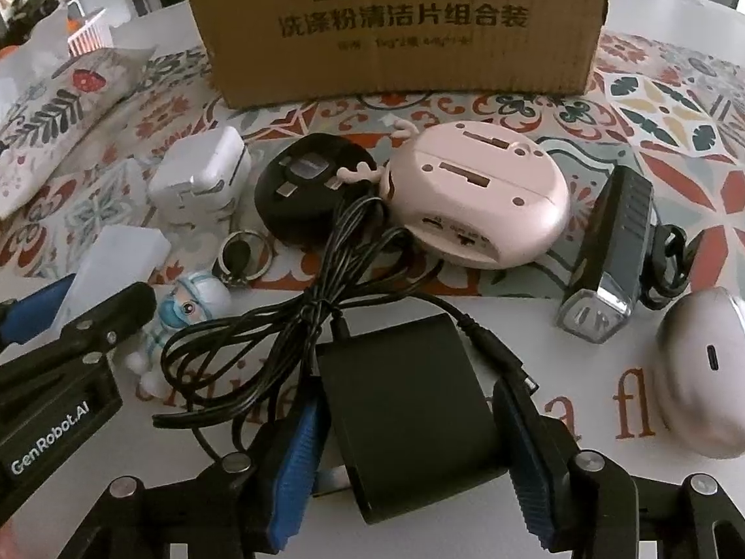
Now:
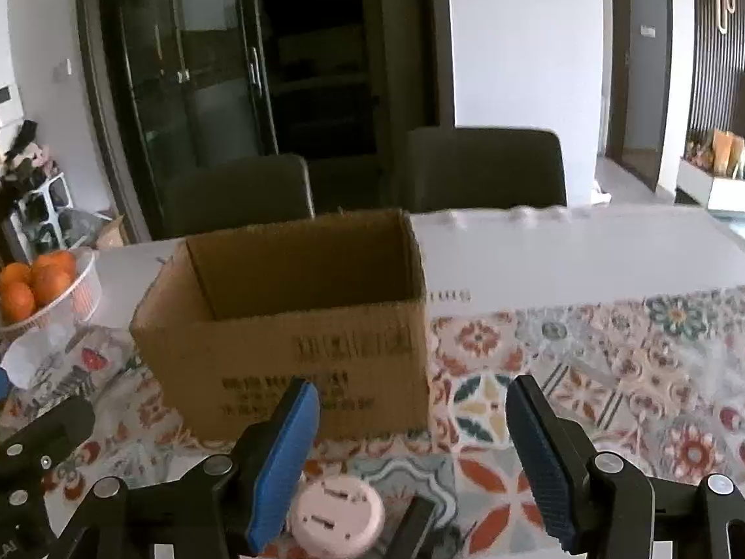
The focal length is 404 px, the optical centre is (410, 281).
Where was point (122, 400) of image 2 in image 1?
[119, 123]
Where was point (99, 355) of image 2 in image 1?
[95, 74]
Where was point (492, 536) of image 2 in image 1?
[715, 268]
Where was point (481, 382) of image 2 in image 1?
[640, 84]
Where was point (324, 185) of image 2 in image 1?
out of view
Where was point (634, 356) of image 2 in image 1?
out of view
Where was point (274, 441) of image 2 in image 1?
on the gripper
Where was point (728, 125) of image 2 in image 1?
out of view
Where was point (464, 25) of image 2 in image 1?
out of view
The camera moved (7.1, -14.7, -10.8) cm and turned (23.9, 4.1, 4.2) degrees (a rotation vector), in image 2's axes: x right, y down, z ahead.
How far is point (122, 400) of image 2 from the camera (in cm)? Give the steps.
In image 1: (119, 123)
Lens distortion: too large to triangulate
Depth by eye: about 38.0 cm
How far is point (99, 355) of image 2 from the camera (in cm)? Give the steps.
In image 1: (95, 74)
Lens distortion: too large to triangulate
Depth by eye: about 38.4 cm
